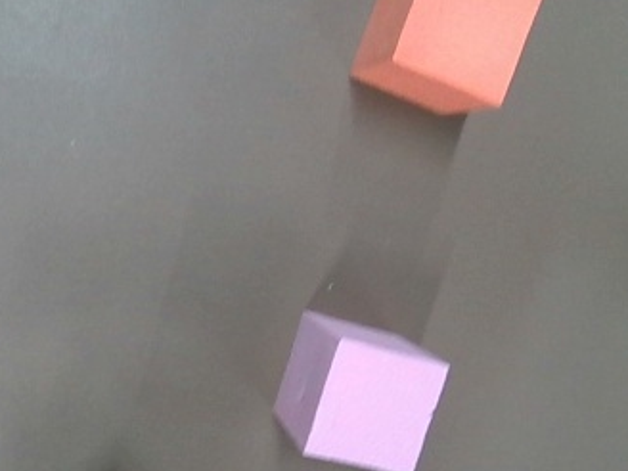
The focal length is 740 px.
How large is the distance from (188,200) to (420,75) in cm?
13.1

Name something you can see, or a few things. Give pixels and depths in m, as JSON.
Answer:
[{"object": "orange cube", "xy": [452, 22], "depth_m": 0.357}]

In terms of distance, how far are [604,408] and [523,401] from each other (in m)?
0.057

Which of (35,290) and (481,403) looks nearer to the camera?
(35,290)

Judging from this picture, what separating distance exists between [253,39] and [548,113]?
17.5cm

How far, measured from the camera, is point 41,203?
1.200 feet

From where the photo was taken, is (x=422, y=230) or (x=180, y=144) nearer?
(x=180, y=144)

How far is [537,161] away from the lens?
1.460ft

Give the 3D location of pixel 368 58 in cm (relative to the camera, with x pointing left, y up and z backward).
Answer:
(-2.6, 8.8, -38.4)

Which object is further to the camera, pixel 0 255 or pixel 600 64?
pixel 600 64

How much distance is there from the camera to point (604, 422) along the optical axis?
480 mm

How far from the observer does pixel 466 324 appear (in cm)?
44.4

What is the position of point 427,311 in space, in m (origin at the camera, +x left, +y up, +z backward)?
(-0.064, -0.044, -0.436)

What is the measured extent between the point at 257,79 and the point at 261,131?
0.087ft

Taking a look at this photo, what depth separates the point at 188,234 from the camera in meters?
0.390

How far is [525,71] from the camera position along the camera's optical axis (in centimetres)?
43.6

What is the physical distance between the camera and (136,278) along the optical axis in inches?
15.12

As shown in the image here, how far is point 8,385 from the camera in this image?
37.0cm
